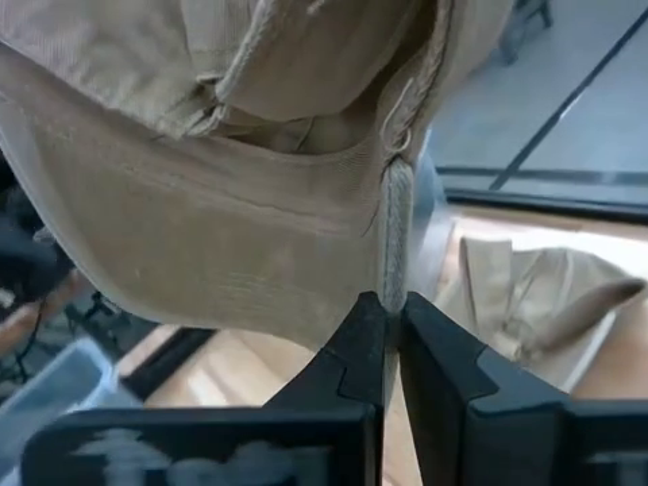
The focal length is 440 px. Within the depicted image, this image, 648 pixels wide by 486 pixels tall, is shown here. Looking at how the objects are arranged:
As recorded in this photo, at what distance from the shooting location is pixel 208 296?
0.195 m

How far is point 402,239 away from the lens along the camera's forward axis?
0.098m

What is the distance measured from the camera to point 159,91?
15.4 cm

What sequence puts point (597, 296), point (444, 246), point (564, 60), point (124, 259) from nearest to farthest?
point (124, 259) < point (597, 296) < point (444, 246) < point (564, 60)

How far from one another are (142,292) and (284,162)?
0.090m

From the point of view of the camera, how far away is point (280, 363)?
60.2cm

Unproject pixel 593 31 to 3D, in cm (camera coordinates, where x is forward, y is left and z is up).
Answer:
(285.7, -186.0, 146.1)

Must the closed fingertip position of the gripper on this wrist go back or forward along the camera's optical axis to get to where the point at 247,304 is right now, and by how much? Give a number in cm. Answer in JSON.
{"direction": "forward", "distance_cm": 8.4}

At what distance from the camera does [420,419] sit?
3.41 inches

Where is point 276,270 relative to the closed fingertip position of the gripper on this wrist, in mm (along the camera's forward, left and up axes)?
(73, 38, 6)

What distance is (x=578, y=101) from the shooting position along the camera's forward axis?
233.4 cm

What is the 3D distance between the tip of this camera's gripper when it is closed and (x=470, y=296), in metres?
0.359

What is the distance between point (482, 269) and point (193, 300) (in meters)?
0.338

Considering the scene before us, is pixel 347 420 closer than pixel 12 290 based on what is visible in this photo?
Yes

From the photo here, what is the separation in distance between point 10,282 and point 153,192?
0.175 meters

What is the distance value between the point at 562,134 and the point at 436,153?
2.574 ft

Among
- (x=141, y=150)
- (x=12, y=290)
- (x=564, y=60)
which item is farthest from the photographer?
(x=564, y=60)

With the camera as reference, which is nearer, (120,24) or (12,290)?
(120,24)

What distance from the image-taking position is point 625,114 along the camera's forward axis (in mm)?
2029

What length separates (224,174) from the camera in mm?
169

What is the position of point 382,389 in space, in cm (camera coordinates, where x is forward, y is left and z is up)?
(6.3, -0.9, -2.1)

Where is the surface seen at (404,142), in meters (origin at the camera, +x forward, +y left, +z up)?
(0.096, -0.018, 0.022)

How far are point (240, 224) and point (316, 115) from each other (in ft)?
0.182

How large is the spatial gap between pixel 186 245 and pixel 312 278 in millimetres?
56

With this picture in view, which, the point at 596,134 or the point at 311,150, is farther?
the point at 596,134

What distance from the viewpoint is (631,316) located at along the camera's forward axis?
375 millimetres

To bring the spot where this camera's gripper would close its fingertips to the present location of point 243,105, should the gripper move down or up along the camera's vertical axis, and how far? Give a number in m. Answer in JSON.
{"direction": "up", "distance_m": 0.062}
